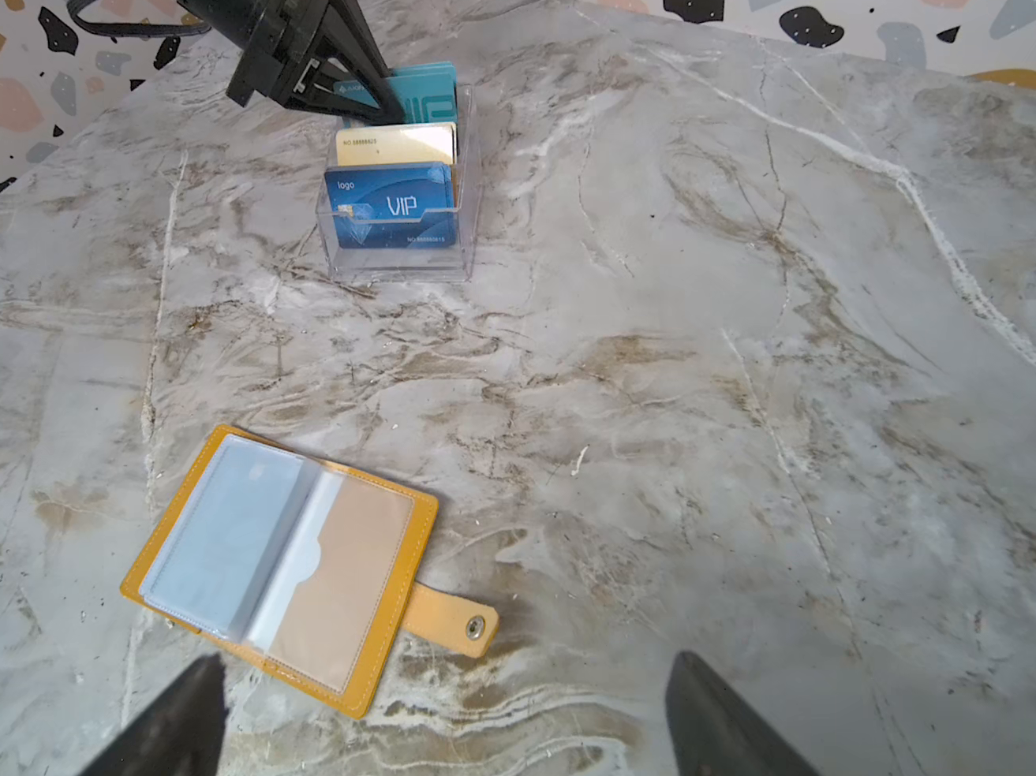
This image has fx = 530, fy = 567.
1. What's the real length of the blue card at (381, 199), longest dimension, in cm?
8.8 cm
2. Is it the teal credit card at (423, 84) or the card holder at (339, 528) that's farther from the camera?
the teal credit card
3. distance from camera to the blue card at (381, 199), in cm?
36.5 cm
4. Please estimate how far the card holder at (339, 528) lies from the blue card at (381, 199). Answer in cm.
20.7 cm
